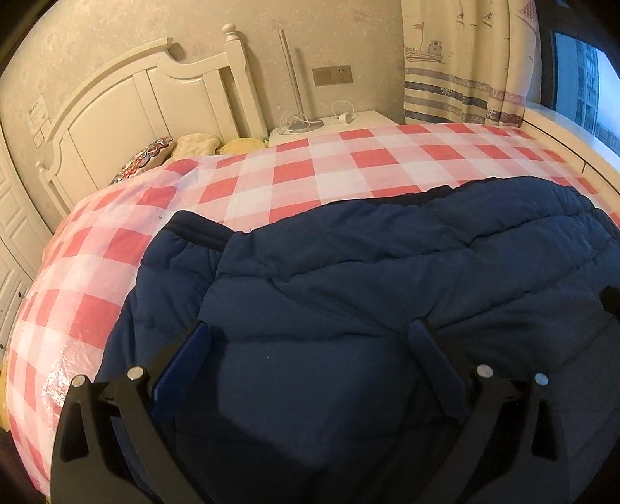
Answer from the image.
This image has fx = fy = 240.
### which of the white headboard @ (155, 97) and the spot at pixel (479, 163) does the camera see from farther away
the white headboard @ (155, 97)

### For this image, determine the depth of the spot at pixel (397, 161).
11.6 in

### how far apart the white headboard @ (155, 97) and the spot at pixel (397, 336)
49.2 in

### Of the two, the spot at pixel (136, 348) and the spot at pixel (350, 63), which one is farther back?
the spot at pixel (350, 63)

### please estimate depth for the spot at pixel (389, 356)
3.7 in

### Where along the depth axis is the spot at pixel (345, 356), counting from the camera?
3.8 in

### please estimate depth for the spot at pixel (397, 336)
4.0 in

